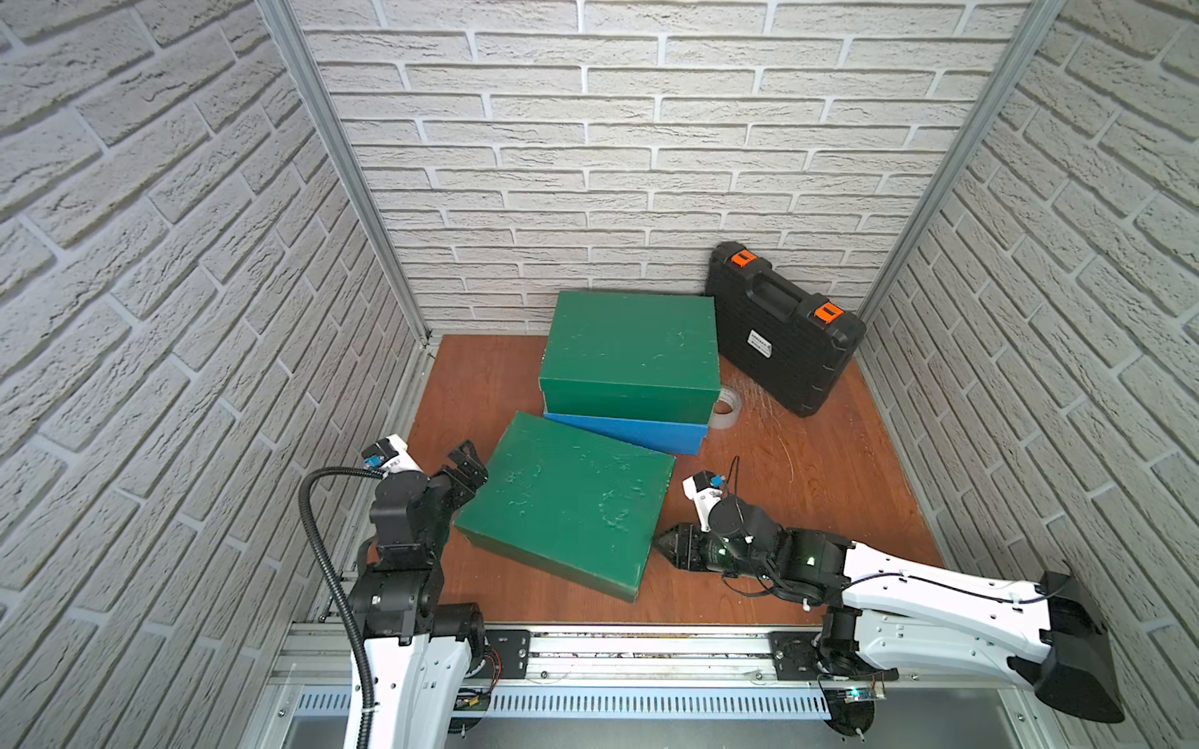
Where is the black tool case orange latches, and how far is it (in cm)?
(772, 330), 99.2 cm
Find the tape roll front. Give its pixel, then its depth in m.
(725, 420), 1.047 m
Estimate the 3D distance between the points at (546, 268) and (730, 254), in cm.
44.3
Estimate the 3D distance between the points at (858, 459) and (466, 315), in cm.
103.3
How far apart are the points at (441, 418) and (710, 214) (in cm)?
77.5
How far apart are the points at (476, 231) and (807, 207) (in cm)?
74.5
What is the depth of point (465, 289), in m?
1.168
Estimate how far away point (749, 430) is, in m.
1.052
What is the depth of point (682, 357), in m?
0.873
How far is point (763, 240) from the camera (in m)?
1.055
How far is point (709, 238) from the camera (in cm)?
106.2
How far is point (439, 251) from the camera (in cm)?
108.4
